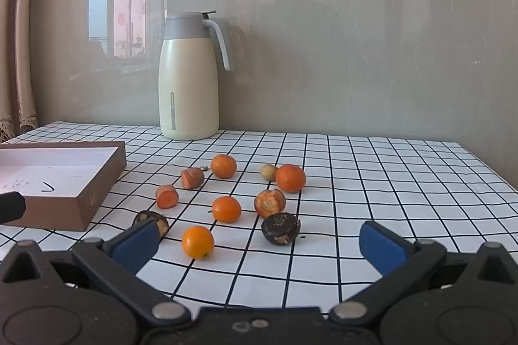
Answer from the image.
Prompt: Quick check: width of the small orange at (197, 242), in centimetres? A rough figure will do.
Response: Approximately 3 centimetres.

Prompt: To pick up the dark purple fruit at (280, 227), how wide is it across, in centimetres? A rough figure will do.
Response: Approximately 4 centimetres.

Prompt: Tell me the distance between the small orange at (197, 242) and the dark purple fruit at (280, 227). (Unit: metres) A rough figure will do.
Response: Approximately 0.09 metres.

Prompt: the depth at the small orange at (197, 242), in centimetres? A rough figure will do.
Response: Approximately 28 centimetres.

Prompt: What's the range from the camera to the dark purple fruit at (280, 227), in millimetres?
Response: Approximately 312 millimetres.

